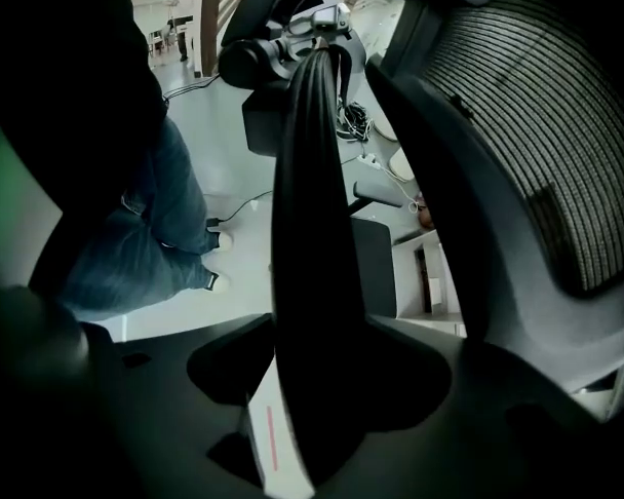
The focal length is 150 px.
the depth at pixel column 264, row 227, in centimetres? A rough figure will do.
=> 114 cm from the camera.
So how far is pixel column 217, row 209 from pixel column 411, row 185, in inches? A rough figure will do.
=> Around 70 in.
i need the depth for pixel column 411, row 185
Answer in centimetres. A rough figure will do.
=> Close to 134 cm.
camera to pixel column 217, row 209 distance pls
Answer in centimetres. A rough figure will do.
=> Roughly 101 cm.
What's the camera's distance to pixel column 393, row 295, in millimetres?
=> Approximately 762 mm.
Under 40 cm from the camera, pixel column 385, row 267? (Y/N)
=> N.
